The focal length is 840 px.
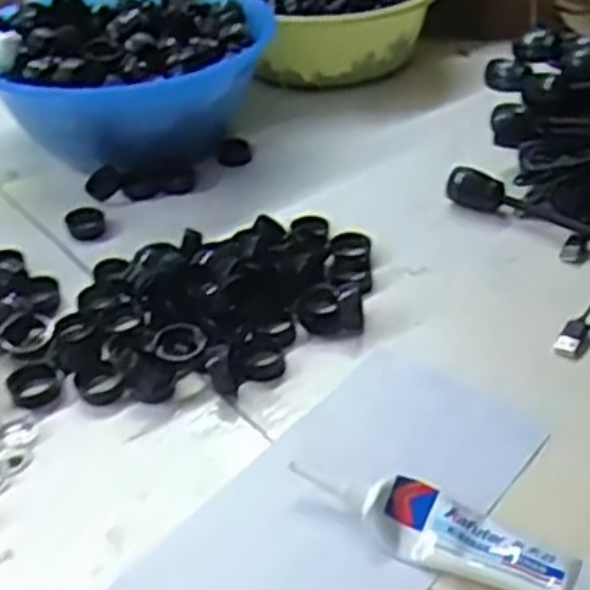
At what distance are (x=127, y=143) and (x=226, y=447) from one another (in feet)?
0.938

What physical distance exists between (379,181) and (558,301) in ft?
0.539

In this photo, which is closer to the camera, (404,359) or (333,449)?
(333,449)

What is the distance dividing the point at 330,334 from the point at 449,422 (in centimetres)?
10.4

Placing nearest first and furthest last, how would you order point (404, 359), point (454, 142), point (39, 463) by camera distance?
point (39, 463)
point (404, 359)
point (454, 142)

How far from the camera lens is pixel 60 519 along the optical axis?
42.3cm

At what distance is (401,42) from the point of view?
0.779 metres

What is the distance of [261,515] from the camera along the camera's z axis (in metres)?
0.412

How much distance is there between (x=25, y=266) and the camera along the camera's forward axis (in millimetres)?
588

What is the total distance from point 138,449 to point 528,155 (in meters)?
0.351

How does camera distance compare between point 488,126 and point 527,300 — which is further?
point 488,126

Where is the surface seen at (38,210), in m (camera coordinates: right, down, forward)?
(-0.193, -0.063, 0.651)

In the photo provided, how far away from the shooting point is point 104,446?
0.460m

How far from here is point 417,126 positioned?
0.658m

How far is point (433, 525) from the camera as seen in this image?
39.1 cm

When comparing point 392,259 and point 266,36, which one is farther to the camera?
point 266,36

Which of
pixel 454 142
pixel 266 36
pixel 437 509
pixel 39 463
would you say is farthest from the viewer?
pixel 266 36

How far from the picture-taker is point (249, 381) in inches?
19.44

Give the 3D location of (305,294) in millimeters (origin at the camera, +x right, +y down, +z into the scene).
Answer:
(7, 0, 536)

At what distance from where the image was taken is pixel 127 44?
697 millimetres

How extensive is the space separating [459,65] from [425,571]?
0.599 meters

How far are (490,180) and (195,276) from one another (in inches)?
9.19

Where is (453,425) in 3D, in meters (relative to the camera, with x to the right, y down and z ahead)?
(0.086, 0.071, 0.451)
